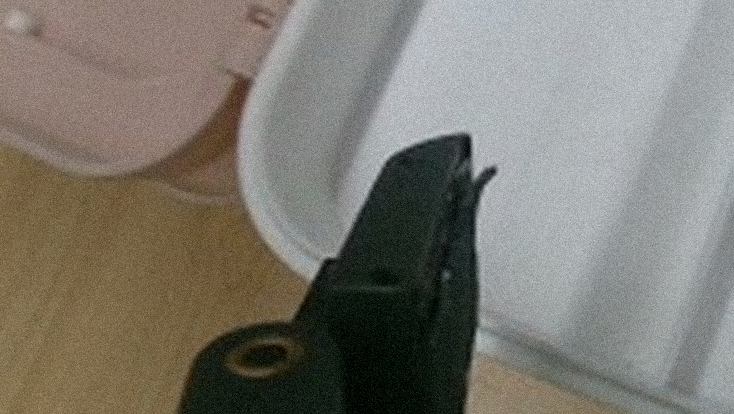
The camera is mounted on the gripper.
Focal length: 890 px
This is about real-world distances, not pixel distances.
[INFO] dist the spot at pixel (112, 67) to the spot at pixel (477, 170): 9 centimetres
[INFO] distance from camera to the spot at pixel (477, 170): 16 centimetres
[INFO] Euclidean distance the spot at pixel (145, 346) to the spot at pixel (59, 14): 11 centimetres
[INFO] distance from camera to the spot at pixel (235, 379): 7 centimetres
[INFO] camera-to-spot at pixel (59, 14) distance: 22 centimetres
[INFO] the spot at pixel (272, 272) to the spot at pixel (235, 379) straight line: 22 centimetres
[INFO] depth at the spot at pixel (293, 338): 7 centimetres
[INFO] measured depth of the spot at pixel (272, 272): 28 centimetres
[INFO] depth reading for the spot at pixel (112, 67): 21 centimetres
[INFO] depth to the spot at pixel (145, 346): 29 centimetres
